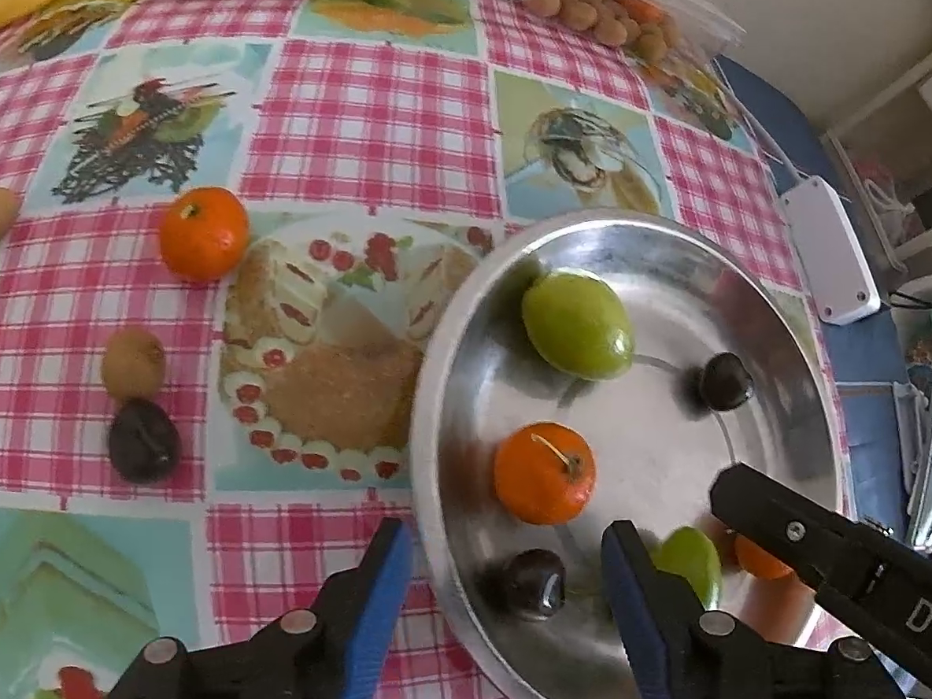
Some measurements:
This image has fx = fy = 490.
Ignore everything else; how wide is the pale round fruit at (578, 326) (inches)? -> Approximately 1.6 inches.
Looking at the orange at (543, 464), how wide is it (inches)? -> Around 1.4 inches, I'd say.
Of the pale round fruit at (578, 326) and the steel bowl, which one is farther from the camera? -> That's the steel bowl.
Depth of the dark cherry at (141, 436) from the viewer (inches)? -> Somewhere near 4.9 inches.
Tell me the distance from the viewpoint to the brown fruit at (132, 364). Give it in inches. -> About 5.0 inches from the camera.
